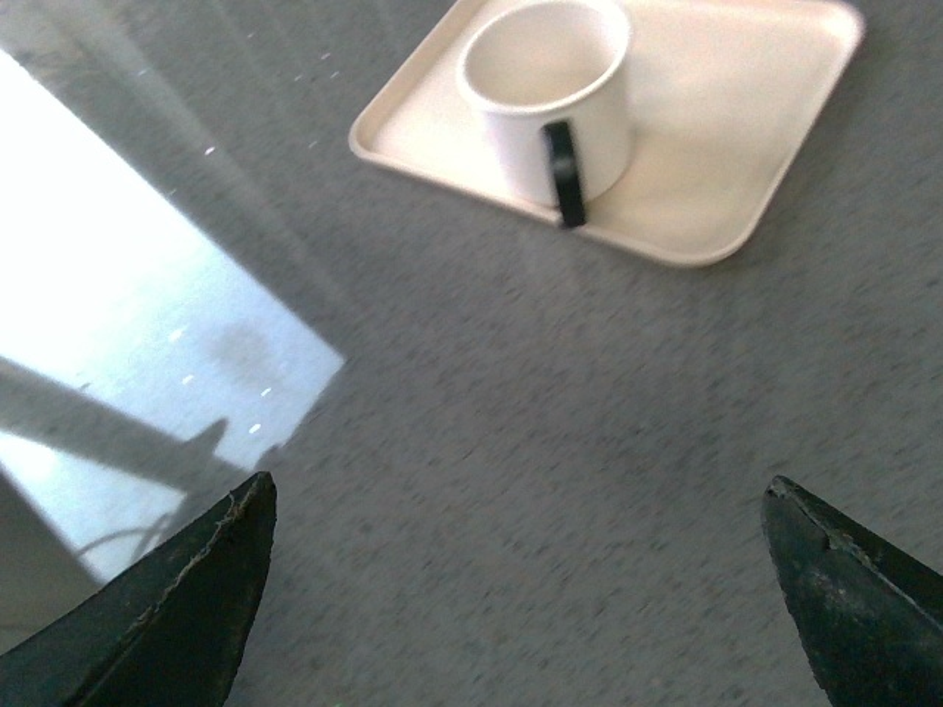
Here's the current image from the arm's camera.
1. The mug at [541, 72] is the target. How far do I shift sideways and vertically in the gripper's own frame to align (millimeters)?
32 right and 44 up
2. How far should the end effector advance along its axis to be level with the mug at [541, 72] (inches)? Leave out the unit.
12.1
